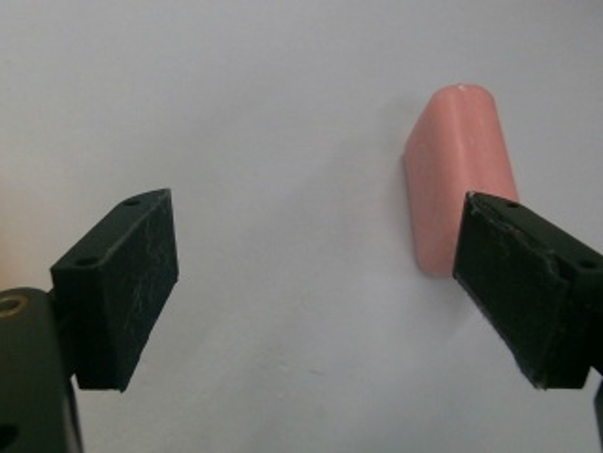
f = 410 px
Q: The pink block at (458, 170) or the point at (147, 208), which one's closer? Return JSON.
A: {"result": "point at (147, 208)"}
Q: The point at (140, 289) or the point at (313, 240), which one's closer? Return JSON.
A: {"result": "point at (140, 289)"}
Q: The point at (187, 125) or the point at (129, 276), which one's closer? Return JSON.
A: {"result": "point at (129, 276)"}
Q: The point at (575, 93) or the point at (196, 416), which one's closer? Return JSON.
A: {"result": "point at (196, 416)"}
Q: what's the real distance the point at (187, 125) to the point at (313, 240)
[millimeters] Return JSON.
A: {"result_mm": 99}
